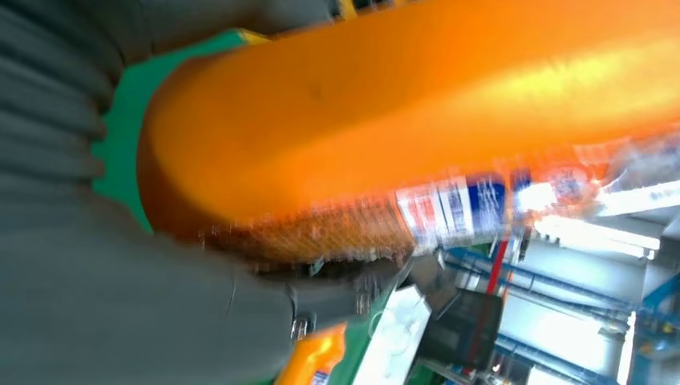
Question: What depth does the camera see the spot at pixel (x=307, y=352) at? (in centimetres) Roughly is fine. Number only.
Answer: 50

